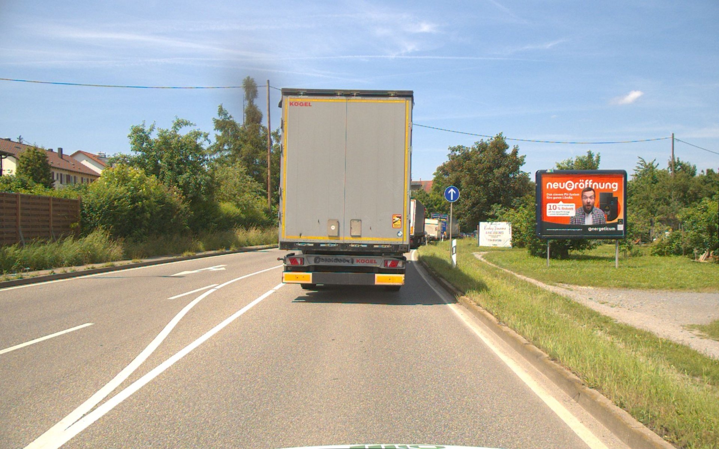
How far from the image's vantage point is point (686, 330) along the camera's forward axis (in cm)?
1121

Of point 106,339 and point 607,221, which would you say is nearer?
point 106,339

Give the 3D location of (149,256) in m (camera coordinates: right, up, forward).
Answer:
(-8.37, -1.33, 23.44)

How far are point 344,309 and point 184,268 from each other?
10.5 m

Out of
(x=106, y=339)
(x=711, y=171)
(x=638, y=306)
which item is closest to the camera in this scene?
(x=106, y=339)

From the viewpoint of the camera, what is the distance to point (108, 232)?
21.5 meters

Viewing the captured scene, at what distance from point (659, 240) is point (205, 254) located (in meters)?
25.6

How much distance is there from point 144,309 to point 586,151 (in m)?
54.5

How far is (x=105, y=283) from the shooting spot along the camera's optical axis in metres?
14.7

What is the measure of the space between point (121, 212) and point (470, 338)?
17179mm

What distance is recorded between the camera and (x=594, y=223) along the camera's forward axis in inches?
1025

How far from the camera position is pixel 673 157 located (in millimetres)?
66981

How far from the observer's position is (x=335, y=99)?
11.6 m

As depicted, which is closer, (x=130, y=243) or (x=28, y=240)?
(x=28, y=240)

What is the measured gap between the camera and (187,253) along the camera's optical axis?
24.0 meters

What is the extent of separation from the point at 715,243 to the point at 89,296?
29.0 m

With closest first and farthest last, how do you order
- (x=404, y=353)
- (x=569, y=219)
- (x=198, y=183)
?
(x=404, y=353) < (x=569, y=219) < (x=198, y=183)

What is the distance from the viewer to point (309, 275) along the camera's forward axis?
38.4 ft

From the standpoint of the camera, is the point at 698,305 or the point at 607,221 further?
the point at 607,221

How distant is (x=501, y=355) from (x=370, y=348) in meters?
1.58

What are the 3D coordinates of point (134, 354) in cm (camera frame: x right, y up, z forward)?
(-271, -149, 709)

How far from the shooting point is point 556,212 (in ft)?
85.4

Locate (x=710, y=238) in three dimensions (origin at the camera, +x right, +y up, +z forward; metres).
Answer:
(17.13, -0.85, 30.00)
